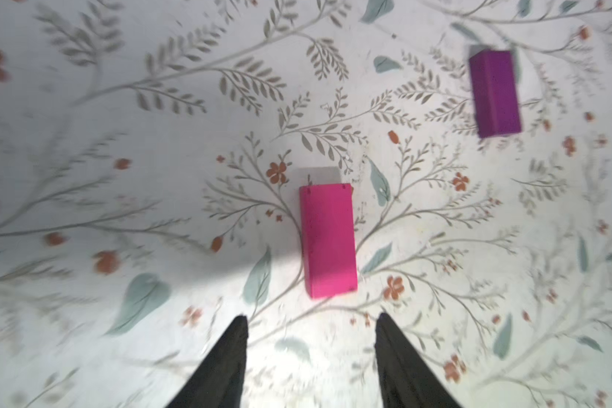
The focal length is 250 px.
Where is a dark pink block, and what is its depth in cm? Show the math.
Pixel: (490, 64)
Opposite edges: (489, 50), (500, 135)
Size in pixels = √((500 - 489)² + (135 - 50)²) = 86 px
True size ≈ 5.8 cm
Distance = focal length · true size / size in pixels = 250 · 5.8 / 86 = 16.9 cm
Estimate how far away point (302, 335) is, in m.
0.147
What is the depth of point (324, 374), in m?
0.150
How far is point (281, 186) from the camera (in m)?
0.148
